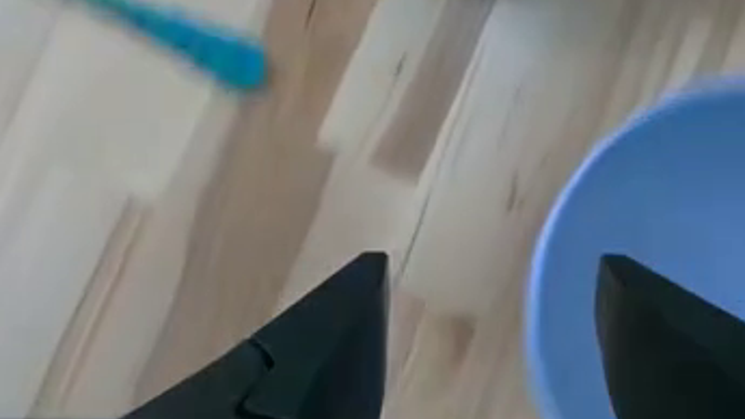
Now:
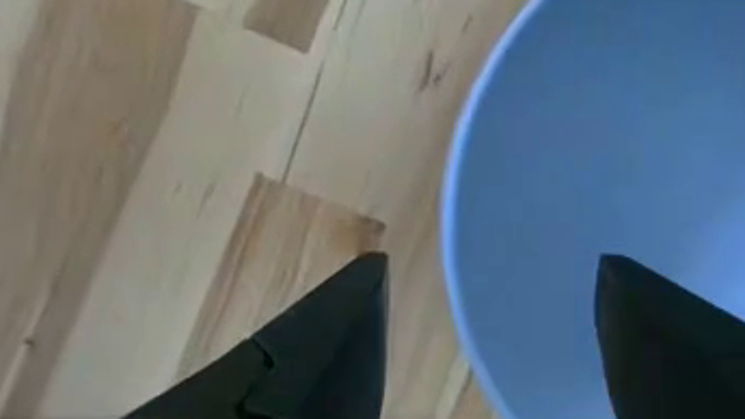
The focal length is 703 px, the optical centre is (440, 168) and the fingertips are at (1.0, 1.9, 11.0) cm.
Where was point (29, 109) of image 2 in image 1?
[209, 229]
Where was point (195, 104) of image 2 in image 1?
[331, 225]
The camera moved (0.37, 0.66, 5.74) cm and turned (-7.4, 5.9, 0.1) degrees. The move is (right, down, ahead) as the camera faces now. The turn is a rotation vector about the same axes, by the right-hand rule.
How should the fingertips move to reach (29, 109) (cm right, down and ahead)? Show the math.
Same point in image 1: (209, 229)
Lens distortion: small
Without the rotation = (209, 229) rotated by (7.4, -5.9, -0.1) degrees = (126, 139)
Disparity in x = 126 - 29 = 97 px
Pixels from centre = 126 - 440 = -314 px
Depth = (focal length * move right - pixels from centre * move ahead) / disparity = (703 * 0.37 - (-314) * 5.74) / 97 = (260.11 - (-1802.36)) / 97 = 2062.47 / 97 = 21.3 cm
Right of the camera = (x - centre x) * depth / focal length = (29 - 440) * 21.3 / 703 = -12.5 cm
Down from the camera = (y - centre y) * depth / focal length = (109 - 168) * 21.3 / 703 = -1.8 cm
From the fingertips = (right, down, depth) - fingertips = (-12.5, -1.8, 21.3) - (1.0, 1.9, 11.0) = (-13.5, -3.7, 10.3) cm
Would the fingertips close on that exact spot? no
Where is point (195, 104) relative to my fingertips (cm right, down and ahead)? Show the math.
Same point in image 1: (331, 225)
Lens distortion: small
Without the rotation = (331, 225) rotated by (7.4, -5.9, -0.1) degrees = (256, 134)
Disparity in x = 256 - 195 = 61 px
Pixels from centre = 256 - 440 = -184 px
Depth = (focal length * move right - pixels from centre * move ahead) / disparity = (703 * 0.37 - (-184) * 5.74) / 61 = (260.11 - (-1056.16)) / 61 = 1316.27 / 61 = 21.6 cm
Right of the camera = (x - centre x) * depth / focal length = (195 - 440) * 21.6 / 703 = -7.5 cm
Down from the camera = (y - centre y) * depth / focal length = (104 - 168) * 21.6 / 703 = -2.0 cm
From the fingertips = (right, down, depth) - fingertips = (-7.5, -2.0, 21.6) - (1.0, 1.9, 11.0) = (-8.5, -3.9, 10.6) cm
Would the fingertips close on that exact spot? no
